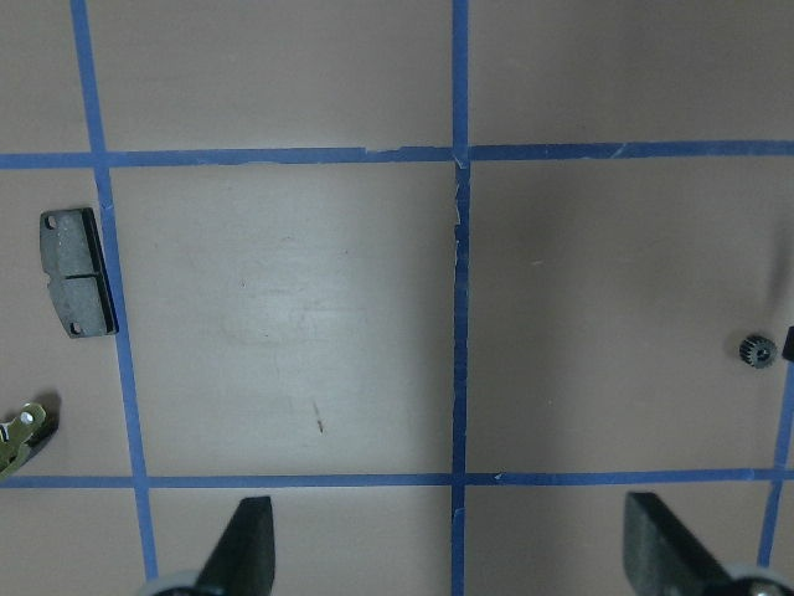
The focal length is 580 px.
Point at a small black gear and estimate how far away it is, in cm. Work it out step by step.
Location: (757, 350)
Opposite edges: (750, 366), (764, 338)
Apparent size = sqrt((764 - 750)^2 + (366 - 338)^2) = 31 px
Real size ≈ 2.2 cm
Depth = focal length * real size / apparent size = 580 * 2.2 / 31 = 41.2 cm
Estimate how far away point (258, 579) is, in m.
0.132
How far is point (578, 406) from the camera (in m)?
0.424
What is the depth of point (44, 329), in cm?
41.3
